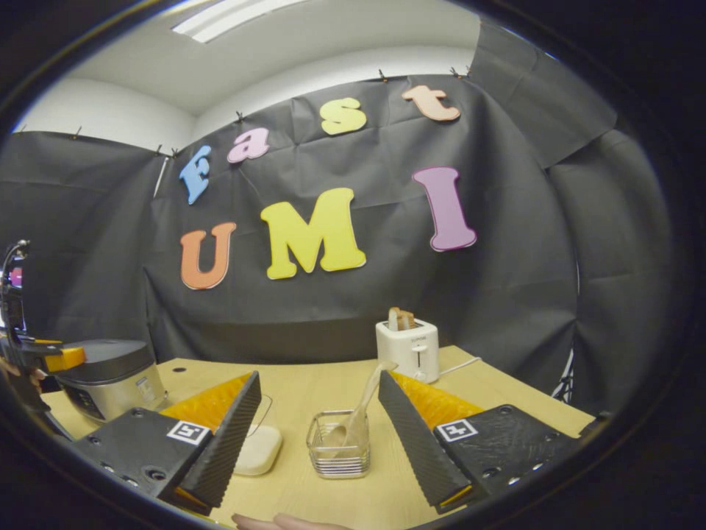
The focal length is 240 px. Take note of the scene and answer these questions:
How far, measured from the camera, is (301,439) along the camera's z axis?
29.2 centimetres

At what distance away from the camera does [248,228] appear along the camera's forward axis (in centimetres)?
90.5

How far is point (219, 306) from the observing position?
0.845m

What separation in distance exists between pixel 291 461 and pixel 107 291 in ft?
3.973

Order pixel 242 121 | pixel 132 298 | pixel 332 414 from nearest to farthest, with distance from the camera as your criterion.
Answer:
pixel 332 414 < pixel 132 298 < pixel 242 121

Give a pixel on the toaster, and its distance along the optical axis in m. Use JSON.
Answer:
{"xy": [408, 348], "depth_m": 0.481}

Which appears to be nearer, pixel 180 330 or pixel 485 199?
pixel 485 199

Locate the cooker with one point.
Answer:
[112,375]

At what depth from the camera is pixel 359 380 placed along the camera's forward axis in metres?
0.574

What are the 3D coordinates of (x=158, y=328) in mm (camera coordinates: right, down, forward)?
(-969, 346, 884)

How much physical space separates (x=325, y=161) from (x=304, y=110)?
1.403ft

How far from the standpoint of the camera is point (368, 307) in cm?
73.9

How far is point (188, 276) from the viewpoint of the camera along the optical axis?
91.2 centimetres

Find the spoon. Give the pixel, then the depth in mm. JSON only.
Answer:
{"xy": [362, 408], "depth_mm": 245}

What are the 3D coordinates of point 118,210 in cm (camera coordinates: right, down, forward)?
(-127.7, -41.0, 83.9)

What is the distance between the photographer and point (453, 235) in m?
0.697

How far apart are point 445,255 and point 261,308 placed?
0.654 meters

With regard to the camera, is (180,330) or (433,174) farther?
(180,330)

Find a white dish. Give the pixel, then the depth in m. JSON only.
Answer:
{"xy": [258, 449], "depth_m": 0.218}

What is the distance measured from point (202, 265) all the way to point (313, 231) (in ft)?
1.793

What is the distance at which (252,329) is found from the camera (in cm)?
80.0

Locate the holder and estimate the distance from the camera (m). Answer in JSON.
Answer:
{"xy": [338, 443], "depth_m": 0.208}
